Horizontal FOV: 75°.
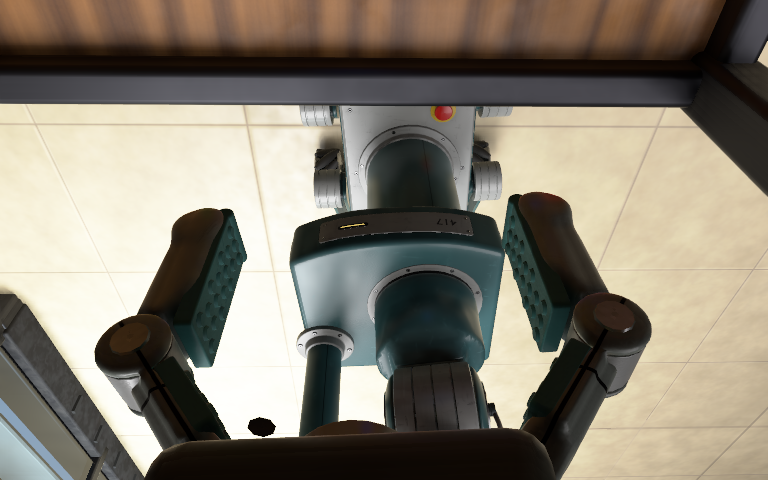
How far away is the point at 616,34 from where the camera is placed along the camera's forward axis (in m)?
0.446

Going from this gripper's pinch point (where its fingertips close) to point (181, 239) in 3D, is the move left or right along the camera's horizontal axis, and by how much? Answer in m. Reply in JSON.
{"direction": "left", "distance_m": 0.041}

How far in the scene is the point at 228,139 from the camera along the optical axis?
58.58 inches

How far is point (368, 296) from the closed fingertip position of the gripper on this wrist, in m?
0.603

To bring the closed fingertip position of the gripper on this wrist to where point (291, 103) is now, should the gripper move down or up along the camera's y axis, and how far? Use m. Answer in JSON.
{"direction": "up", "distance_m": 0.121}

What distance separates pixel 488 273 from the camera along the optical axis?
2.269ft

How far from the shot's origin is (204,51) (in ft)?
1.468

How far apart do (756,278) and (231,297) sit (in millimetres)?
2349

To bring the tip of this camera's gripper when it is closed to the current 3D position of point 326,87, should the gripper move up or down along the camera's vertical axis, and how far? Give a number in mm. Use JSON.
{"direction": "up", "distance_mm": 132}

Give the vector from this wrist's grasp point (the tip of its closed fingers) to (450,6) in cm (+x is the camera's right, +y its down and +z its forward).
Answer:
(5.9, -19.6, 30.7)

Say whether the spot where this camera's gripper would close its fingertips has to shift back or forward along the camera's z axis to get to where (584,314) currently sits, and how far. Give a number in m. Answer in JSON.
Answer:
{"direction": "back", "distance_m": 0.031}

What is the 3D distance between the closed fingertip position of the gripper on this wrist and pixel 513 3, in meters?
0.382

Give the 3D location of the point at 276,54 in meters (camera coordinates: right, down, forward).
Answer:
(-0.096, -0.166, 0.451)

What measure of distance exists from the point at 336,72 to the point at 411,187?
417 mm

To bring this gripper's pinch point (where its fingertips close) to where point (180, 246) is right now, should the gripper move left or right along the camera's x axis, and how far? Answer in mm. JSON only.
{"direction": "left", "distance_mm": 41}

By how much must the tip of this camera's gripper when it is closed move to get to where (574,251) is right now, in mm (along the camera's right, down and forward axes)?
(41, 4, -19)

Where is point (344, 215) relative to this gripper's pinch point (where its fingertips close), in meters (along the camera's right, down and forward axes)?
(-0.052, -0.032, 0.584)

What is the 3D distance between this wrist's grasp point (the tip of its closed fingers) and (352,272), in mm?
567

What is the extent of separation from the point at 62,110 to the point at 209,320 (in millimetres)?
1617

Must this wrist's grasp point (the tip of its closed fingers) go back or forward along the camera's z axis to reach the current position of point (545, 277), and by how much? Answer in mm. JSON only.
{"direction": "back", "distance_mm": 23}
